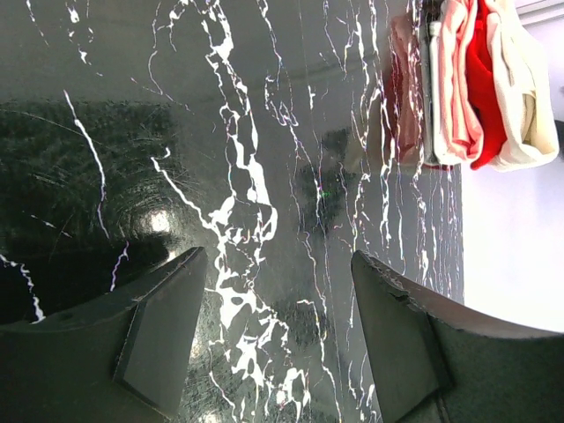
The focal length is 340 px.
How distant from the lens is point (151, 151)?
146 mm

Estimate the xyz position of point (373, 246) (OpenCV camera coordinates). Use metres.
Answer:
(0.087, 0.030, 0.332)

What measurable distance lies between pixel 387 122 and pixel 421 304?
301mm

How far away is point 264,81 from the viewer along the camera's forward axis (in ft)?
0.66

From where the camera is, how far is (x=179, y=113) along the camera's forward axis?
15.6 centimetres

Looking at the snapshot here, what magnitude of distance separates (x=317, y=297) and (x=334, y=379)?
0.08m

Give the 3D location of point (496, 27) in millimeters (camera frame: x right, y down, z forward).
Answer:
(275, -242, 439)

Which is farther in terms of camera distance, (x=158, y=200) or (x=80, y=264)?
(x=158, y=200)

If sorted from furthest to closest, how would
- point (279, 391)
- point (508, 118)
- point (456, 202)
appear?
point (456, 202), point (508, 118), point (279, 391)

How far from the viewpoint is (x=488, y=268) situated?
0.71 m

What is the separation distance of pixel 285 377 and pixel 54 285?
6.27 inches

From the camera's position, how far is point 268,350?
212 mm

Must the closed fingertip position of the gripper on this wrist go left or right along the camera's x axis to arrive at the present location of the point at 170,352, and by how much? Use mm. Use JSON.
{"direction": "left", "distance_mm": 33}

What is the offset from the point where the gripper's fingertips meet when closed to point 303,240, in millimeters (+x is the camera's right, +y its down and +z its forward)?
(16, -2, 89)

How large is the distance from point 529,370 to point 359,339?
0.934 feet

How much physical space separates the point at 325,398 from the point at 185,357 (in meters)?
0.19

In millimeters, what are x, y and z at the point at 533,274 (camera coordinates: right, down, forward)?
(495, 118, 672)

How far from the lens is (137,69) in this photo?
14.0 centimetres

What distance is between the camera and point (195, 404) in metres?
0.17

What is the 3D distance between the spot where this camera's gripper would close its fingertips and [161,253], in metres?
0.05

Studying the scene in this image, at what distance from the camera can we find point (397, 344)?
0.09 m

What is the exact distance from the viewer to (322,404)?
26.6 cm

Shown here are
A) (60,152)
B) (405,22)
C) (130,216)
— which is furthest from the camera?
(405,22)

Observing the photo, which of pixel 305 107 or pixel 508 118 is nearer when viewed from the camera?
pixel 305 107

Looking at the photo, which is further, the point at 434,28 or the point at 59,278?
the point at 434,28

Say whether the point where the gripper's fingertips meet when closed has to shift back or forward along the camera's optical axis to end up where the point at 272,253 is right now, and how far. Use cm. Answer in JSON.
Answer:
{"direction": "forward", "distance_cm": 6.3}

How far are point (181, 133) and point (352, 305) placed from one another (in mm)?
213
